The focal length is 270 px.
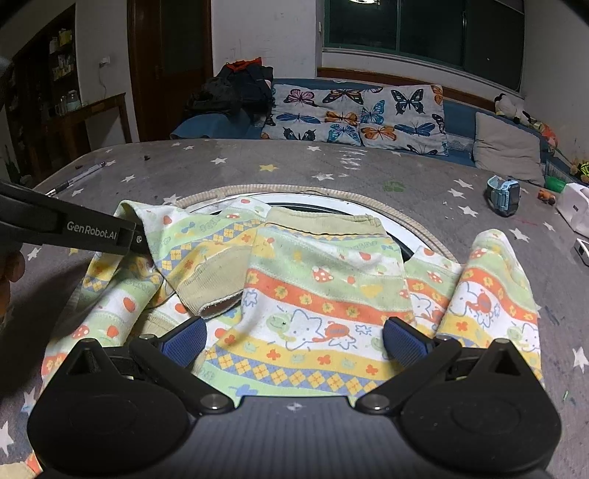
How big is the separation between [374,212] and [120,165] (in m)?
0.42

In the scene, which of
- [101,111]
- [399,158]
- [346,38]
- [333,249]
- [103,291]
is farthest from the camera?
[346,38]

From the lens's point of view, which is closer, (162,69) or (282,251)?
(282,251)

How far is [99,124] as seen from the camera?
2.08 m

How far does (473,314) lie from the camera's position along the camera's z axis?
128 mm

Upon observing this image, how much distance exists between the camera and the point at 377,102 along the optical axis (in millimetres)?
1486

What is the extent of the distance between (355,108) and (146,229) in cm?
170.7

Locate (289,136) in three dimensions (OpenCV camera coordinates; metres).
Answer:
(-0.029, -0.698, 1.515)

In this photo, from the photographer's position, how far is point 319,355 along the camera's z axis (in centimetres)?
14.2

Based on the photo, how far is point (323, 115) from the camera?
1537 mm

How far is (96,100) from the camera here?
1.92 metres

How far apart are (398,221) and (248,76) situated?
1.71m

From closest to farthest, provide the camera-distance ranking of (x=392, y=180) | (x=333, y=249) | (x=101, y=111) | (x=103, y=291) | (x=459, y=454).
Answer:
1. (x=459, y=454)
2. (x=103, y=291)
3. (x=333, y=249)
4. (x=392, y=180)
5. (x=101, y=111)

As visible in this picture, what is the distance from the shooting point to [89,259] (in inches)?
7.94

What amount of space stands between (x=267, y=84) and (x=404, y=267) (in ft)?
5.72

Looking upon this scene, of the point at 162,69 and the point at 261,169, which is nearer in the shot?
the point at 261,169

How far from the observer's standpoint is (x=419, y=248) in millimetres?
215

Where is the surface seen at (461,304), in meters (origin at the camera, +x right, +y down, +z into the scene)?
(0.095, 0.028, 0.133)

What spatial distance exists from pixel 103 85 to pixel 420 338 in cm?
311.6

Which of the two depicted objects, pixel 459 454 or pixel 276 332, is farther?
pixel 276 332

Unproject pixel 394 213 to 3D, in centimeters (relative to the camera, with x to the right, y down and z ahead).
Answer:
(10.1, -4.1, 26.0)

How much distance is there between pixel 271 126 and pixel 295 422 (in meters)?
1.74

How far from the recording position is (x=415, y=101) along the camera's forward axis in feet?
4.70
